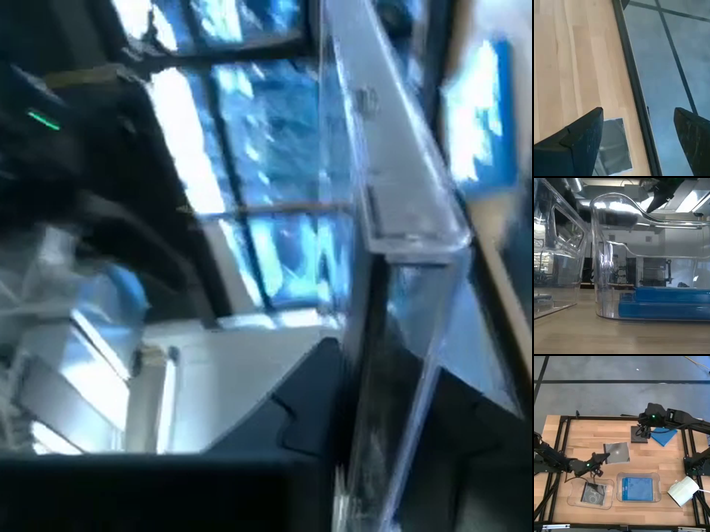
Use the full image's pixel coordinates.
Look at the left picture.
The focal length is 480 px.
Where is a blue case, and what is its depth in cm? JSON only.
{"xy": [482, 109], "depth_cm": 49.3}
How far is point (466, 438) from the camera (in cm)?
6.1
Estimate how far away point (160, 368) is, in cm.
373.7
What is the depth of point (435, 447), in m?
0.066
